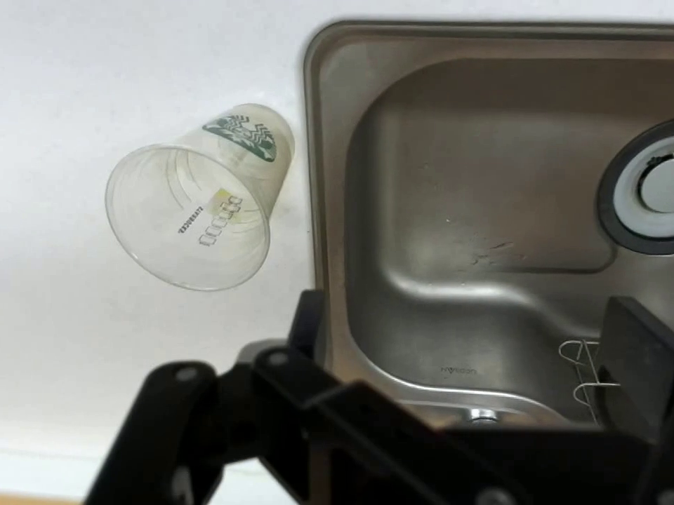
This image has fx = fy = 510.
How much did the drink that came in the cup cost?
I can't tell what the drink cost from this photo.
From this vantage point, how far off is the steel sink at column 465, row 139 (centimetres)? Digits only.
59.3
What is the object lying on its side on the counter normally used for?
Holding drinks
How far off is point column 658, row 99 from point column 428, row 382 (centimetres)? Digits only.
40.4
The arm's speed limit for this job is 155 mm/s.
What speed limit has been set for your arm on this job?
155 mm/s
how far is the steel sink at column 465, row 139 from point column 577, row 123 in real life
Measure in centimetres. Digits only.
12.5
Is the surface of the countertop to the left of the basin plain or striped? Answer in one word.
Plain
